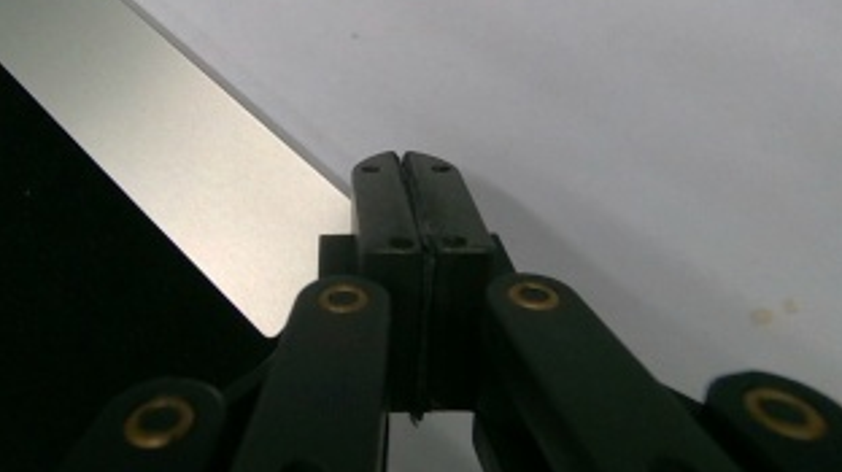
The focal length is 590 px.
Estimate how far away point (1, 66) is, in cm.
13.7
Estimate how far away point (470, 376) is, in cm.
7.8
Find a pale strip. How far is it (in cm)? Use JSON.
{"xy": [114, 120], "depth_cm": 12.9}
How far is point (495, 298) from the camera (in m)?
0.070
